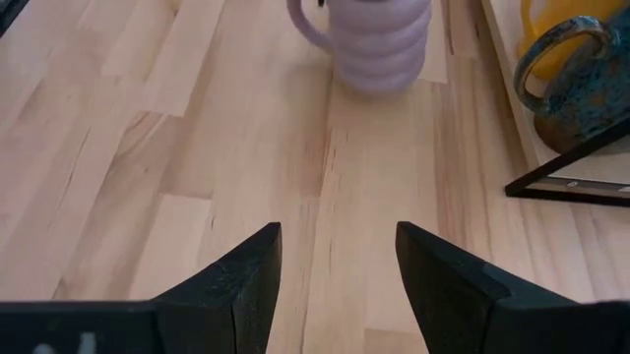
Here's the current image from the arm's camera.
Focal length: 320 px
Which side of the handle at <583, 25> would you tap to send it toward the middle of the picture, right or left?

Right

Which direction in the camera image, right or left, would you advise sending the gripper so it ends up nearer the handle at <583, 25>?

Right

